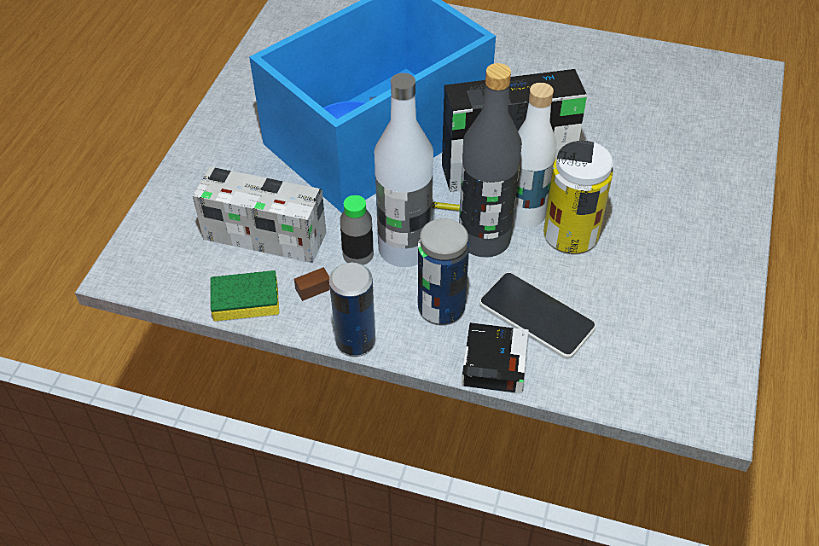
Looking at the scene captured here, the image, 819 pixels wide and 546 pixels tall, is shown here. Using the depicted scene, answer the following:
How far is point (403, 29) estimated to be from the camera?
1570 mm

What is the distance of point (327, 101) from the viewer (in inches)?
60.97

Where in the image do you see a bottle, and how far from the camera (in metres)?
(490,170), 1.241 metres

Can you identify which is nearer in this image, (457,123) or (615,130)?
(457,123)

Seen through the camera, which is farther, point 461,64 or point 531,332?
point 461,64

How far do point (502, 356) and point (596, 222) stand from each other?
9.69 inches

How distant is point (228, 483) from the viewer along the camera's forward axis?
807mm

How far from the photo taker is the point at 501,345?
1244 mm

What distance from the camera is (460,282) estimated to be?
123.8 cm

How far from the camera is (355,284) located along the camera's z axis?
117.1 centimetres

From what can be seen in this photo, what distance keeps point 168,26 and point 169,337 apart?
1180mm

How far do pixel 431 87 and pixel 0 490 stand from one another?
0.77 meters

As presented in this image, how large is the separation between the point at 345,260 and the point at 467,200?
19.7 cm

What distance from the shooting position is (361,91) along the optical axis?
62.70 inches

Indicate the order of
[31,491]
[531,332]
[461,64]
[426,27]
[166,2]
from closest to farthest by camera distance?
[31,491]
[531,332]
[461,64]
[426,27]
[166,2]

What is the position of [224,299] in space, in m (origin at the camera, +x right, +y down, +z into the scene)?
(-0.246, 0.036, 1.292)

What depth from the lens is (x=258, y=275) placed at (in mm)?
1319

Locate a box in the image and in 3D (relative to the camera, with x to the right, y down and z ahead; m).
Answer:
(260,214), at (-0.202, -0.079, 1.317)

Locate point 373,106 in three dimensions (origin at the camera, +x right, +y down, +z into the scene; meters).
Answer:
(-0.050, -0.228, 1.325)
